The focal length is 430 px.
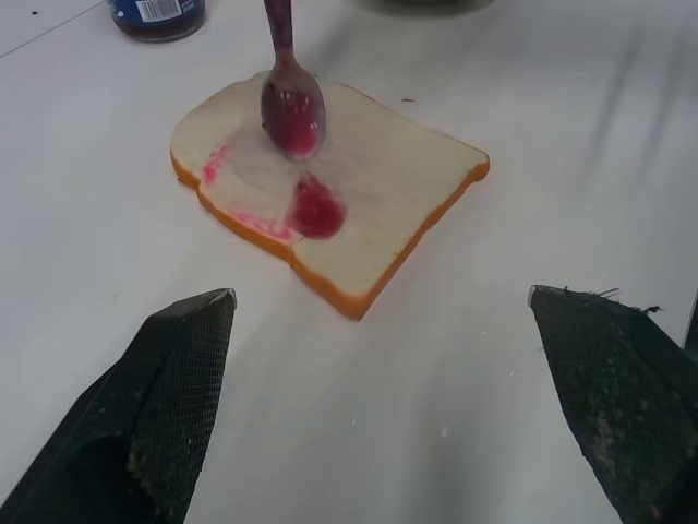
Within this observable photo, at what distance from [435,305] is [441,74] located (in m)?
0.155

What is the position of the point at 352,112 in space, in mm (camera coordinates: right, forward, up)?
(3, 222, 80)

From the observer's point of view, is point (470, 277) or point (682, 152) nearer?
point (470, 277)

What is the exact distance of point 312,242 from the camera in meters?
0.180

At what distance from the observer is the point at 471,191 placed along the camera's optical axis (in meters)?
0.213

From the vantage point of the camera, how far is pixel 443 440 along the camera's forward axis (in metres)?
0.151

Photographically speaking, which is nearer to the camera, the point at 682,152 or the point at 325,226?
the point at 325,226

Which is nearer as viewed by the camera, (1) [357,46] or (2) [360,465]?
(2) [360,465]

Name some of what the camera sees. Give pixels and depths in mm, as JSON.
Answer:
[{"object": "bread slice", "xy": [372, 190], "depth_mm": 196}, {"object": "spoon", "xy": [291, 93], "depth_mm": 173}]

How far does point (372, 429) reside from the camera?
153 mm

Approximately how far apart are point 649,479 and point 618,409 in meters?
0.011

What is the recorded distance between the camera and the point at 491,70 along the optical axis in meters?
0.261

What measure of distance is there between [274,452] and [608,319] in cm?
11.6

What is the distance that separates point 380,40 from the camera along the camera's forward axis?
27.5 centimetres

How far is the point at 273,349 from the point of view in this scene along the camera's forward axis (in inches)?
6.65

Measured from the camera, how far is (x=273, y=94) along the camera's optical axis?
17.4 centimetres

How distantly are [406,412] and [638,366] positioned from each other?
101 mm

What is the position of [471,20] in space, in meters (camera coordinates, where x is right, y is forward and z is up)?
(0.085, 0.289, 0.168)
